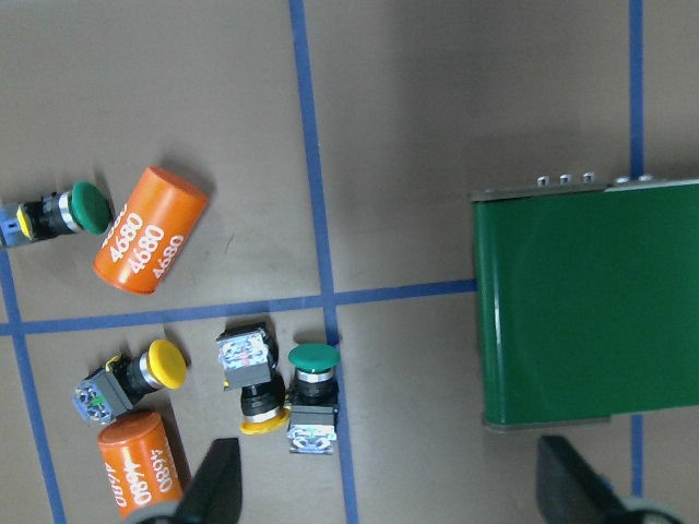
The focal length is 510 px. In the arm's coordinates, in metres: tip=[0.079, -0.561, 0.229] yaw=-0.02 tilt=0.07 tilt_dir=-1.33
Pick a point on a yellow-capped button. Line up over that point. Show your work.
Yellow-capped button: pixel (166, 360)
Spot straight below the gripper: (363, 287)
Offset right in the picture ~ -0.146 m
Offset up in the picture ~ -0.047 m
Picture right, in the arm's axes = (cos(yaw), sin(yaw)) = (cos(-0.02), sin(-0.02)) = (1.000, -0.020)
Picture up, in the arm's axes = (-sin(yaw), cos(yaw)) = (0.020, 1.000)
Move = offset right * picture right + offset up * picture up = -0.146 * (1.000, -0.020) + (-0.047) * (0.020, 1.000) = (-0.147, -0.044) m
Target = tip + move = (0.079, -0.561) + (-0.147, -0.044) = (-0.068, -0.605) m
Distance to move = sqrt((-0.147)**2 + (-0.044)**2) = 0.153 m
Lined up already (within 0.02 m)? 0.153 >= 0.02, so no
